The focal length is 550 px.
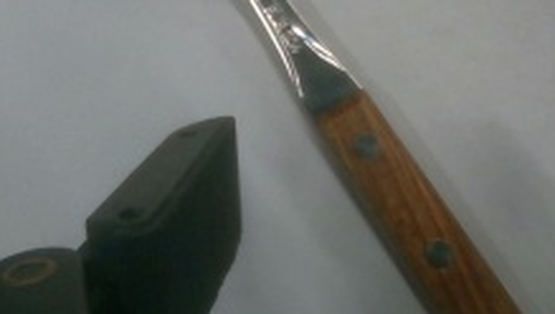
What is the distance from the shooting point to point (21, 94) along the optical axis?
0.138 metres

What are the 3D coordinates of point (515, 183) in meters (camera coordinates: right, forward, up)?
(0.055, 0.121, -0.006)

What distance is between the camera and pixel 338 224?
0.128m

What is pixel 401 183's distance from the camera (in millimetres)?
114

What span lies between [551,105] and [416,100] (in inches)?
1.24

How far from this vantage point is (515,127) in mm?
121

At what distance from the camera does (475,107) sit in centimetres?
12.2

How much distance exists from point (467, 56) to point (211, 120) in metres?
0.063

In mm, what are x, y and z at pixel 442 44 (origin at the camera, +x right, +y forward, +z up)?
(38, 123, 26)

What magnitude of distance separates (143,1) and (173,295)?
0.267 feet

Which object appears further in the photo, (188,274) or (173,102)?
(173,102)

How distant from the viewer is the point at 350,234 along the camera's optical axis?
0.418 feet

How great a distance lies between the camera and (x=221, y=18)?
130 millimetres

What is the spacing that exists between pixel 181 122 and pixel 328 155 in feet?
0.115

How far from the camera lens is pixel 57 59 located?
13.7 centimetres

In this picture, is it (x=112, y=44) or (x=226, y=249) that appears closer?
(x=226, y=249)

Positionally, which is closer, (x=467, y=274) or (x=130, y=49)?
(x=467, y=274)

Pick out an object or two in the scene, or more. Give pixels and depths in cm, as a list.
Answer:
- handle [424, 239]: 10.3 cm
